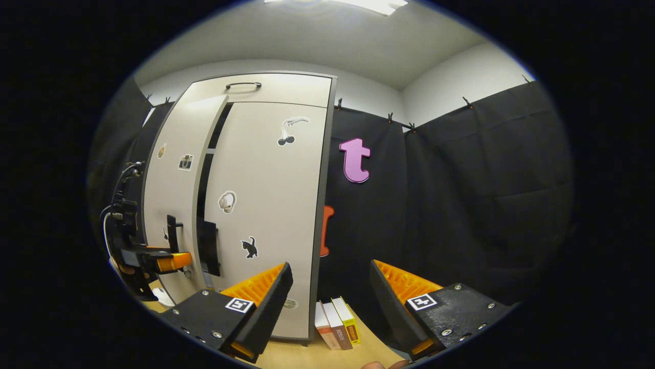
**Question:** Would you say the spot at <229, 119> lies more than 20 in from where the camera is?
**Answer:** nope

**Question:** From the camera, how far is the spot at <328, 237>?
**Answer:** 25.3 in

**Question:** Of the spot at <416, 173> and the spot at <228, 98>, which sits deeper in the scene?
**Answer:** the spot at <416, 173>

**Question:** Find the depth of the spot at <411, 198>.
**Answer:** 32.8 in

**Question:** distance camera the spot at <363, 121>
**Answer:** 30.1 in

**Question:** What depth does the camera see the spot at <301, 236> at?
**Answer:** 11.8 in

